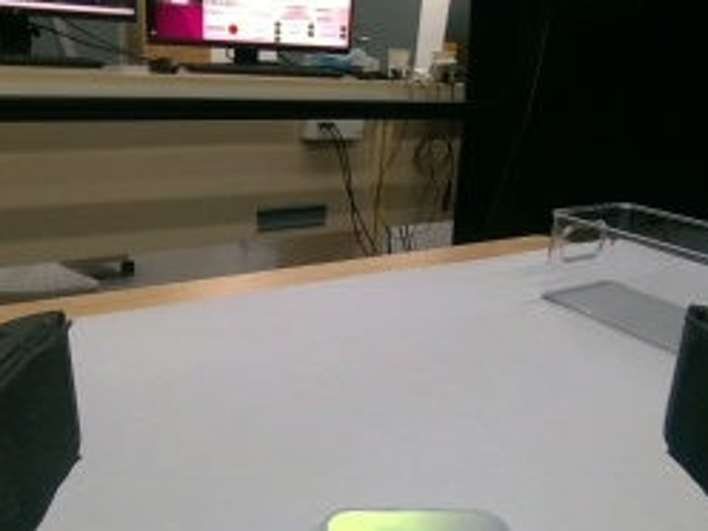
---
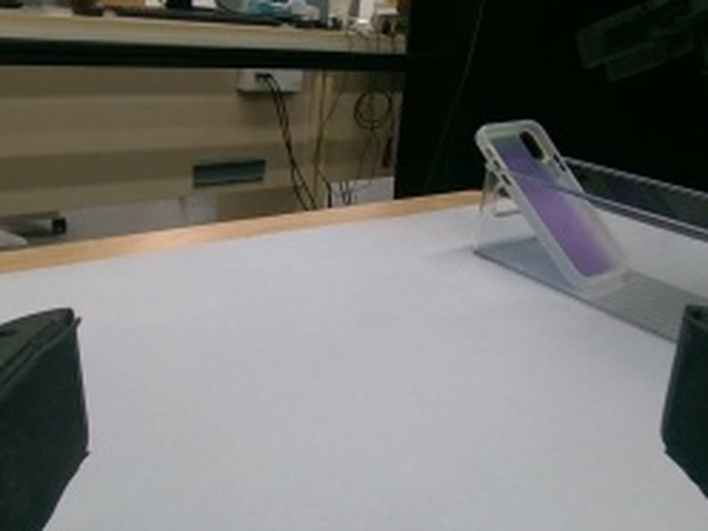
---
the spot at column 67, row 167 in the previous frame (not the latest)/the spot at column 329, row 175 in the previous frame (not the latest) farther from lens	the spot at column 329, row 175 in the previous frame (not the latest)
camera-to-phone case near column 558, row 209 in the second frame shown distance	46.7 cm
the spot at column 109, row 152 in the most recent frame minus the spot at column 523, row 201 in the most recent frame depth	94.6 cm
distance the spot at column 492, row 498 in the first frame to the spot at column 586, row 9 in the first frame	126.9 cm
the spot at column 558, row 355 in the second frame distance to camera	36.3 cm
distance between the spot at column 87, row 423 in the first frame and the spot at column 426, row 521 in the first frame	17.2 cm
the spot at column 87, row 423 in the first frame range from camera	29.8 cm
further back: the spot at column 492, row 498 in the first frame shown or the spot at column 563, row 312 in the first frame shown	the spot at column 563, row 312 in the first frame shown
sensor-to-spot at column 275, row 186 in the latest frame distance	170.6 cm
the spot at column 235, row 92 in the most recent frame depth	153.6 cm
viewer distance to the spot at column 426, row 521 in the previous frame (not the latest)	25.3 cm
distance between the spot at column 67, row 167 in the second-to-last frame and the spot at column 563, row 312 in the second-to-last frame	117.0 cm
